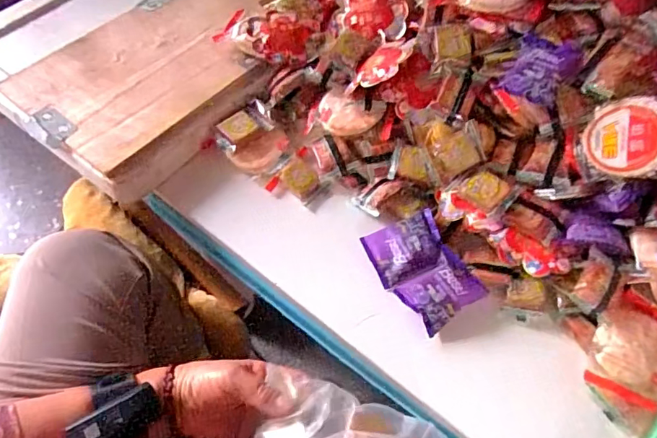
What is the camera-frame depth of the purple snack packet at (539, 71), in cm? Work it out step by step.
Edge pixels: (568, 41), (532, 104)
Real span parallel to the image plane ≈ 7.6 cm
Span in the image = √((568 - 532)² + (104 - 41)²) = 73 px
Focal length ≈ 480 px
Depth = focal length · real span / span in the image = 480 · 7.6 / 73 = 50.0 cm
